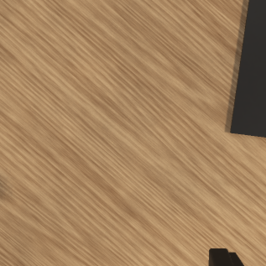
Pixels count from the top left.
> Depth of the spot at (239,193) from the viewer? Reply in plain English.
From the viewpoint of this photo, the spot at (239,193) is 23.9 centimetres away.
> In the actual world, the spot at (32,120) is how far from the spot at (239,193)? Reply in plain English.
A straight line from the spot at (32,120) to the spot at (239,193) would be 12.9 centimetres long.
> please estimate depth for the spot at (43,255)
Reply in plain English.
The camera sees the spot at (43,255) at a depth of 25.3 centimetres.
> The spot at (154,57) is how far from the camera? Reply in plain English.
The depth at the spot at (154,57) is 23.5 centimetres.
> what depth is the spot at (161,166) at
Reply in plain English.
From the lens, the spot at (161,166) is about 24.1 centimetres away.
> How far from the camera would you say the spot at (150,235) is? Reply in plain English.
Along the camera's viewing axis, the spot at (150,235) is 24.7 centimetres out.
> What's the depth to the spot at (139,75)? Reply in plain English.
The spot at (139,75) appears at a camera distance of 23.7 centimetres.
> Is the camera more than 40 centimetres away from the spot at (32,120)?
No
